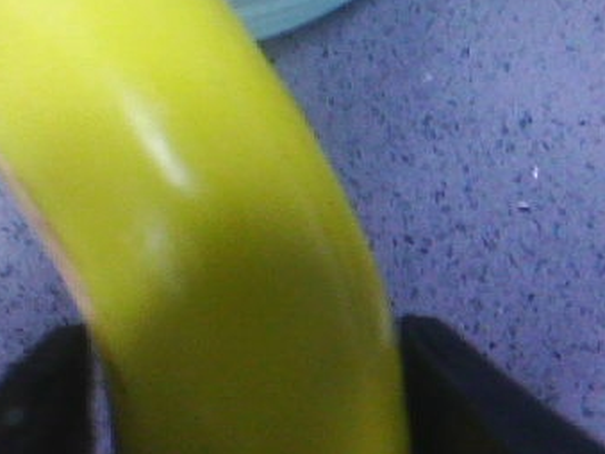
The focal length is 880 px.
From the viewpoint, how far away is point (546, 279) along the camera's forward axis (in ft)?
0.795

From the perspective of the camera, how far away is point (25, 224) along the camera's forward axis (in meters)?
0.240

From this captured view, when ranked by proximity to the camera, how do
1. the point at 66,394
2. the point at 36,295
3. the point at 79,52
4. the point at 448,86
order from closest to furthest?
the point at 79,52, the point at 66,394, the point at 36,295, the point at 448,86

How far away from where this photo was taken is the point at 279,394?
0.083 metres

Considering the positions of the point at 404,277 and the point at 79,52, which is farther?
the point at 404,277

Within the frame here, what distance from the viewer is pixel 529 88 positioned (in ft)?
0.840

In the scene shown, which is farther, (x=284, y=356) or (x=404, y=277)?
(x=404, y=277)

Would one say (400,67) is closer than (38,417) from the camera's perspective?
No

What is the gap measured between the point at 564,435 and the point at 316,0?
124 mm

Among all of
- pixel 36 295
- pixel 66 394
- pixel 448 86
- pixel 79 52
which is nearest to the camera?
pixel 79 52

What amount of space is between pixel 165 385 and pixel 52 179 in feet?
0.072

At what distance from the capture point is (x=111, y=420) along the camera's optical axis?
0.294 ft

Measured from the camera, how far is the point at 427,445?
0.365ft

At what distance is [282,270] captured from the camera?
0.266ft

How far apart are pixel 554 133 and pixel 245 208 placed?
190 millimetres

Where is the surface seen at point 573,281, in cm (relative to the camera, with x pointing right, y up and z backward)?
(7.2, -1.4, -24.3)

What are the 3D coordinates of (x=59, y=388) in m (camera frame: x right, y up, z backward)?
(-0.029, -0.019, -0.104)

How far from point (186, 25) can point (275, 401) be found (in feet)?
0.119

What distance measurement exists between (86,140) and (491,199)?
0.183 m

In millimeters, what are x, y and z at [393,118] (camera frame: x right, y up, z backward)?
(26, 31, -252)

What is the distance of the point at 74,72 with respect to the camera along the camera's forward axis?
81mm

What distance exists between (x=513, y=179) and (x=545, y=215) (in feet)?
0.042

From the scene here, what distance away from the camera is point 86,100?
0.081 meters
